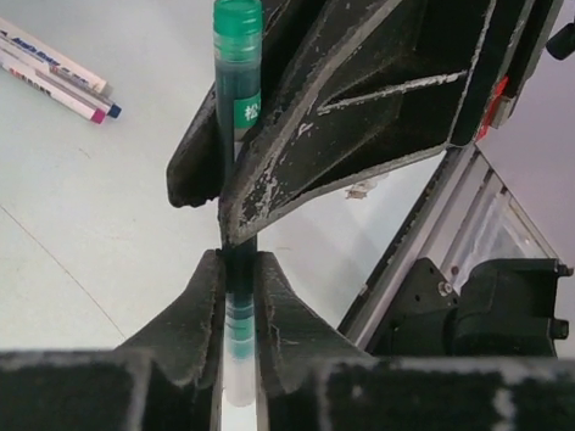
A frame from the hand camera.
The distance from the camera to the surface at <23, 199> is 31.4 cm.
Between the surface at <6, 252> and the surface at <473, 54>, the object deeper in the scene is the surface at <6, 252>.
The surface at <306, 263> sits 44.1 cm from the camera.
From the lens, the surface at <292, 250> is about 43.5 cm away.
The direct distance between the surface at <306, 263> and the surface at <6, 252> works out to 23.1 cm.
The surface at <67, 127> is at a depth of 34.7 cm.
